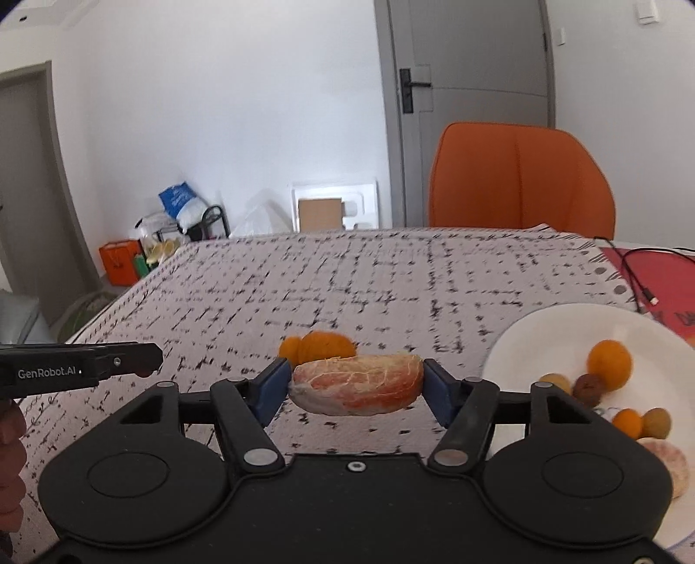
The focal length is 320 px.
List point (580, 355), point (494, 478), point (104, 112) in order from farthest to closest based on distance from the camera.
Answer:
1. point (104, 112)
2. point (580, 355)
3. point (494, 478)

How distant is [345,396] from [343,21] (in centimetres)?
173.6

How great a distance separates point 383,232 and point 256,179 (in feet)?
4.83

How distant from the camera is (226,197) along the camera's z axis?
179.0 centimetres

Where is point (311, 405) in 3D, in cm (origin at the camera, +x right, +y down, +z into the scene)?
(-1.7, 4.4, 11.4)

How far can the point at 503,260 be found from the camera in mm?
361

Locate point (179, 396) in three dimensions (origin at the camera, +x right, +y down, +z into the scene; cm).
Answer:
(-5.0, 3.1, 7.8)

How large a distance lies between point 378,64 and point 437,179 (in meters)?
1.12

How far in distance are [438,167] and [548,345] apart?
494 mm

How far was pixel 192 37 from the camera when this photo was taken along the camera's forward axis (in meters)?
1.27

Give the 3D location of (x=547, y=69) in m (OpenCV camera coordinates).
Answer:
(0.956, -1.092, 1.141)

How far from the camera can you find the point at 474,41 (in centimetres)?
115.6

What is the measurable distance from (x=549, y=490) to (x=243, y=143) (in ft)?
6.24

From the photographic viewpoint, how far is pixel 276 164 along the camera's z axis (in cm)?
165.7

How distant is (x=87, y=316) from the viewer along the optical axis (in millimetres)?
1703

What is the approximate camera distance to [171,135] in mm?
1614

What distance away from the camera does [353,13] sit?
3.853ft

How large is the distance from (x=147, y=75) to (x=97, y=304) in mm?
1655

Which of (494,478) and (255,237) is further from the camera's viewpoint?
(255,237)

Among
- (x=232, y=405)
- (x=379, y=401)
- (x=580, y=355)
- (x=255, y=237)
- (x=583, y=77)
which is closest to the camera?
(x=232, y=405)

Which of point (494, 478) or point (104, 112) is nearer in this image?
point (494, 478)

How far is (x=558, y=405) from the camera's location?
0.245 ft
